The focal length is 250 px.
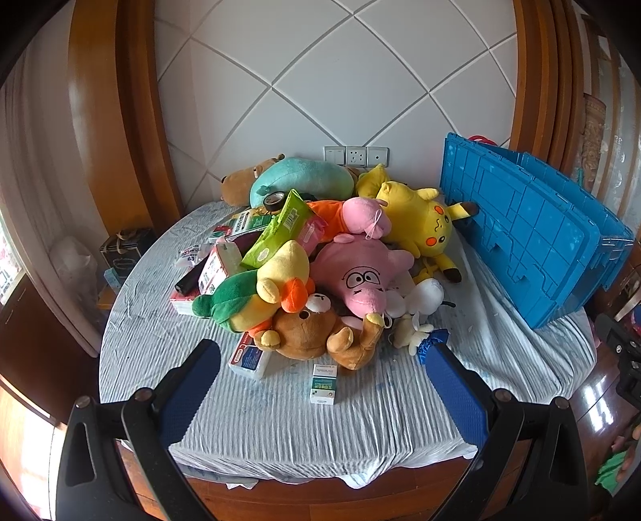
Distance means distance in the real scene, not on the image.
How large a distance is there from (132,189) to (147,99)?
366 mm

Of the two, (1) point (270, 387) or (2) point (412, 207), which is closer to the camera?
(1) point (270, 387)

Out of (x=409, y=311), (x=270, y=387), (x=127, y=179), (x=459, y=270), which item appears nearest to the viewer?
(x=270, y=387)

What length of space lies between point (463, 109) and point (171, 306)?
1.25 meters

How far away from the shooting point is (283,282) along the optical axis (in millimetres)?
352

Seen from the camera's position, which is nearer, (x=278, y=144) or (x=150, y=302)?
(x=150, y=302)

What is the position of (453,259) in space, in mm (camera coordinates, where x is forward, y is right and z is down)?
(597, 358, -6)

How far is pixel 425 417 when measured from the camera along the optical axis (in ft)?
1.03

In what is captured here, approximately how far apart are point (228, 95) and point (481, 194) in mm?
897

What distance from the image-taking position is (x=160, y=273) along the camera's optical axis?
609mm

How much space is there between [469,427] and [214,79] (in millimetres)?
1055

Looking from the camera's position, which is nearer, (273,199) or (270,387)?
(270,387)

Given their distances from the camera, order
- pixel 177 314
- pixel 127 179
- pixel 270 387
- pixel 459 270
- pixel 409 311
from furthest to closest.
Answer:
pixel 127 179 → pixel 459 270 → pixel 177 314 → pixel 409 311 → pixel 270 387

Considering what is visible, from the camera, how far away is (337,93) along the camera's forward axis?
0.76 metres

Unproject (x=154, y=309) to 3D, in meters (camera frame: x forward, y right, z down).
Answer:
(0.503, -0.410, 0.117)

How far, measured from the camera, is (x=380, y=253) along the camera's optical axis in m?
0.45

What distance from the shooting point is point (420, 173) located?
96.1 cm

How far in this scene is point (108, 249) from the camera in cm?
75.3

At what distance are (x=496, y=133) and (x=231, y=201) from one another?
1.20m

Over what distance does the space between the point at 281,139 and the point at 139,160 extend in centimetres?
57.8

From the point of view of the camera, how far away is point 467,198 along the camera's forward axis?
23.34 inches

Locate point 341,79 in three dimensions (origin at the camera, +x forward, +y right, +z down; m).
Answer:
(0.721, 0.076, -0.661)

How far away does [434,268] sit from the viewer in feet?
1.89
